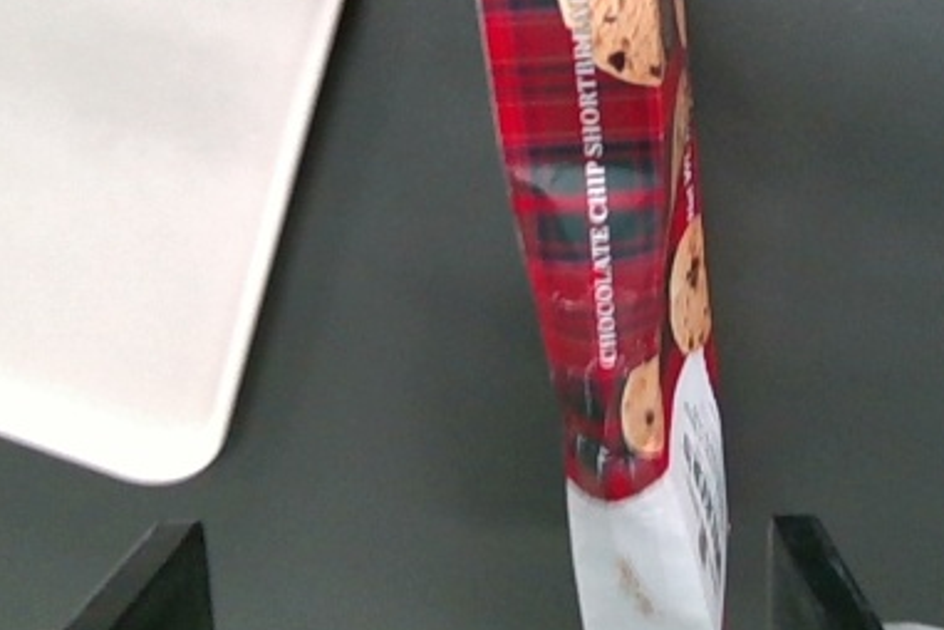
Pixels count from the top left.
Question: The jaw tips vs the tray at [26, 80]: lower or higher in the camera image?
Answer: Lower.

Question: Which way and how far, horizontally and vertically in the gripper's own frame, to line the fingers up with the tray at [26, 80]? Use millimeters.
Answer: Left 161 millimeters, then up 70 millimeters.

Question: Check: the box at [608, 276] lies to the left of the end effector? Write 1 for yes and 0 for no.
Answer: 0

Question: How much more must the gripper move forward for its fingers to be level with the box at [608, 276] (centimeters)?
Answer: 7.1 centimeters.

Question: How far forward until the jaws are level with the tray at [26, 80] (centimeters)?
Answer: 16.8 centimeters.

